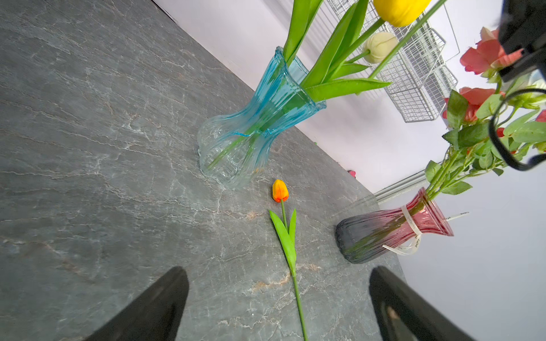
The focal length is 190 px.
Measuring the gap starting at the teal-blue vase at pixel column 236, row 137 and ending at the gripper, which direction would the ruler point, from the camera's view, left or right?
right
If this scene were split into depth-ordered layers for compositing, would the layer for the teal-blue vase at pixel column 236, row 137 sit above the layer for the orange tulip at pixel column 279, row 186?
yes
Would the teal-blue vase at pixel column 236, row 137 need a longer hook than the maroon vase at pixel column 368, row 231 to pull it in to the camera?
no
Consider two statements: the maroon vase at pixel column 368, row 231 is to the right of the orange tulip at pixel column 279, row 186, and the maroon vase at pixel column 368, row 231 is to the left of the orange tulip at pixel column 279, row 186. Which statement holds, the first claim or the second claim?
the first claim
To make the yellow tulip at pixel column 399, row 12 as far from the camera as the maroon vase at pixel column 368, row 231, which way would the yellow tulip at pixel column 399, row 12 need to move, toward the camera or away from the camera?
away from the camera
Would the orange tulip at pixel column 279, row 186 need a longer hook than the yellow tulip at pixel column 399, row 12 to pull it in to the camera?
yes
